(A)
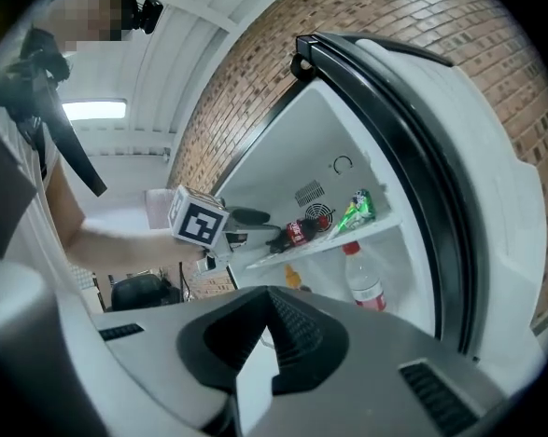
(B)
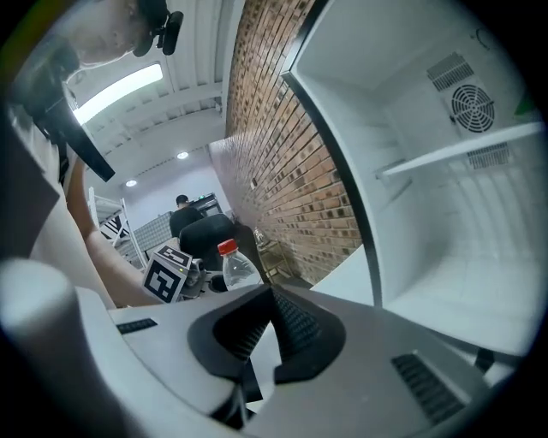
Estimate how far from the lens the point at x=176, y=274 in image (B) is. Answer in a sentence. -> The camera is 5.8 inches from the point at x=176, y=274 in image (B).
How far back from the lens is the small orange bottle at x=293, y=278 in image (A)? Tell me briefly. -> 11.6 inches from the camera.
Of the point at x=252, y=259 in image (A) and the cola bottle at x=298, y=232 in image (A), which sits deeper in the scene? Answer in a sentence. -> The point at x=252, y=259 in image (A) is the more distant one.
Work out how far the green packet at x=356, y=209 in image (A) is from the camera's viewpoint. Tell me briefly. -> Estimated at 7.7 inches.
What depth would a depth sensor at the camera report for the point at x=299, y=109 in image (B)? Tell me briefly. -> About 20.1 inches from the camera.
